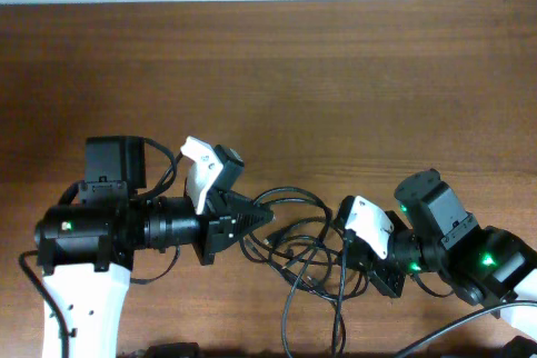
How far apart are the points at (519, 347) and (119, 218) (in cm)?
55.0
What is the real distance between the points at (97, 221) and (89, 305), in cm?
7.4
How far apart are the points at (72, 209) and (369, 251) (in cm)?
36.1
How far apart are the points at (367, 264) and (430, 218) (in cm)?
13.5
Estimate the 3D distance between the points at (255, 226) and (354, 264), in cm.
16.7
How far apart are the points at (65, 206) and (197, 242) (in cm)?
15.9
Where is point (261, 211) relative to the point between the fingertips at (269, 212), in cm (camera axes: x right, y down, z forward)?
-0.8, -0.3, -1.7
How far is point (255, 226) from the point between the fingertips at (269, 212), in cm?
2.6
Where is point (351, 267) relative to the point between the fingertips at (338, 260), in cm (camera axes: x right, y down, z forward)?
1.8, 0.6, -1.8
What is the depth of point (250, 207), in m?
0.62
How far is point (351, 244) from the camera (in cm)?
70.4
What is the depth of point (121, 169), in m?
0.53
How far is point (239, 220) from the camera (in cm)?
64.1
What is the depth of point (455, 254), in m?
0.57
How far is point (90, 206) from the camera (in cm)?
47.7
